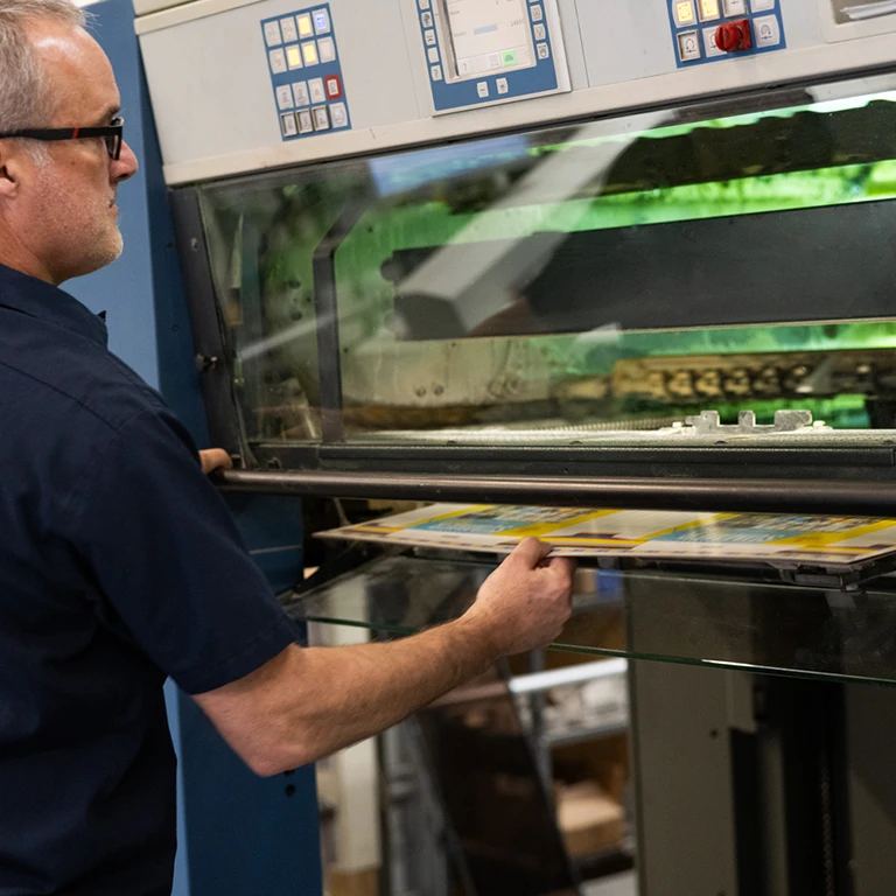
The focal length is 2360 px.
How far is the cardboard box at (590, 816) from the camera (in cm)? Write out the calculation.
Edge pixels: (585, 781), (585, 858)
Real span ≈ 18.7 cm
Apparent span = 858 - 781 = 77 px
Depth = focal length × real span / apparent span = 2360 × 18.7 / 77 = 573.1 cm
